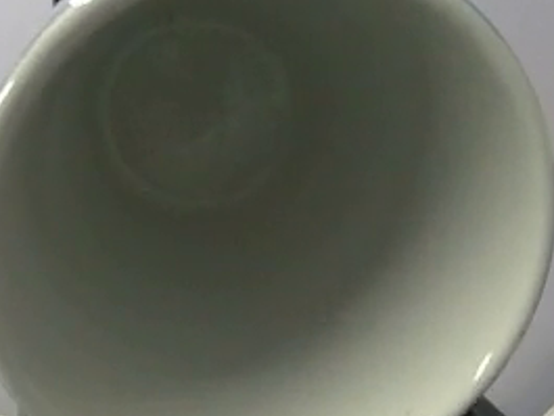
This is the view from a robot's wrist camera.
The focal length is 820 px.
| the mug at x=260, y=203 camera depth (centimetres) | 15.4 |
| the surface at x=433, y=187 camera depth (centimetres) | 11.7 |
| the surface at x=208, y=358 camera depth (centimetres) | 12.3 |
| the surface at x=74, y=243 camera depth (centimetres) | 12.1 |
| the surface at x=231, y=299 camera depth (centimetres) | 13.8 |
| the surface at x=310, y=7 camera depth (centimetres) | 10.9 |
